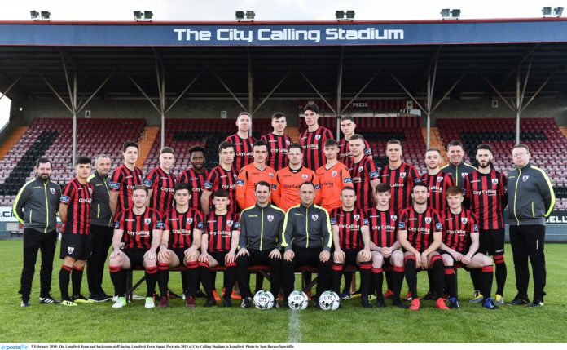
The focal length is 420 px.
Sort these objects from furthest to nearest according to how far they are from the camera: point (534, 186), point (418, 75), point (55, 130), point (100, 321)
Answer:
point (55, 130) → point (418, 75) → point (534, 186) → point (100, 321)

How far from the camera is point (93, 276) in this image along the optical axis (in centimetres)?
555

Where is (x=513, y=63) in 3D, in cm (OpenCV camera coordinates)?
(925, -449, 1695)

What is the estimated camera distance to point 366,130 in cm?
2142

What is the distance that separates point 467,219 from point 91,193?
486 centimetres

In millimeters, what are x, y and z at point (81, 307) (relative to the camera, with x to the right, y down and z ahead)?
(-2417, 1576, 5035)

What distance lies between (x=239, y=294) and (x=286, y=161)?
80.1 inches

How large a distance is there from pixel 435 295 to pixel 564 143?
19.1 m

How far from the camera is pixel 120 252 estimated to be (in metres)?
5.01

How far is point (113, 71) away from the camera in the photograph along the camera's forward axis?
706 inches

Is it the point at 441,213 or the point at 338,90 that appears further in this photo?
the point at 338,90

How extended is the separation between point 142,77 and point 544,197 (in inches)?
666

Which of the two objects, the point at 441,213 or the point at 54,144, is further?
the point at 54,144

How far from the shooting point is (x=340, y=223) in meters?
5.29

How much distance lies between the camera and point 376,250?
519cm

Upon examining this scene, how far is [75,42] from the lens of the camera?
15.1 m

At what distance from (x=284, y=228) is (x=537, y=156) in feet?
60.8

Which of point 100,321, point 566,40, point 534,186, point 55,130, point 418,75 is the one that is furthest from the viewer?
point 55,130

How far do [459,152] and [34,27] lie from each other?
15.6 metres

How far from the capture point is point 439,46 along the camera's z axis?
15.3 m

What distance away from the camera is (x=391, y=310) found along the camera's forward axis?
15.6ft

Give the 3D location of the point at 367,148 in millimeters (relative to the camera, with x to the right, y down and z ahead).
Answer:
(1200, -386, 6062)

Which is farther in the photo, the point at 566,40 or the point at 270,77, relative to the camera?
the point at 270,77
